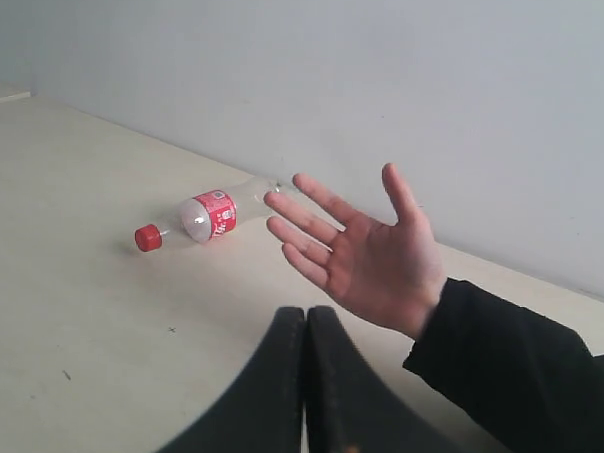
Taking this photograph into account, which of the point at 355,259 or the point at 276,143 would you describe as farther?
the point at 276,143

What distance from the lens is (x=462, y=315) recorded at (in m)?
0.364

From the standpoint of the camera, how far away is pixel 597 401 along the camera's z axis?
12.71 inches

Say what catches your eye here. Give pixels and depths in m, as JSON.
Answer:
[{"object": "bottle", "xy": [205, 218], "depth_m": 0.627}]

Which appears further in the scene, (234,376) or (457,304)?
(234,376)

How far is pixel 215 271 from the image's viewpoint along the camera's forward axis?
2.018 ft

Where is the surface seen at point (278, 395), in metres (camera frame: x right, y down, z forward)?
(-0.004, 0.027, 0.079)

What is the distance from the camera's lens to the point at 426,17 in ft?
2.035

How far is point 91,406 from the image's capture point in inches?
17.20

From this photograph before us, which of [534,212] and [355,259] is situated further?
[534,212]

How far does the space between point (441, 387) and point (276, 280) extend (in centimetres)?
28.0

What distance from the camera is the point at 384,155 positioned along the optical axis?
28.93 inches

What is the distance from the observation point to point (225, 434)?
0.068m

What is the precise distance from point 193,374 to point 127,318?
0.104m

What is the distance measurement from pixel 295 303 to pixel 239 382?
50.9cm

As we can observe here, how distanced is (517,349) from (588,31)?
41.1cm

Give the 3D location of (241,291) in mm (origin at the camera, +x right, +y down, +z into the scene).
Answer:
(-72, 77, 592)

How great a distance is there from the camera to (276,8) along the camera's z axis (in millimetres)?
702
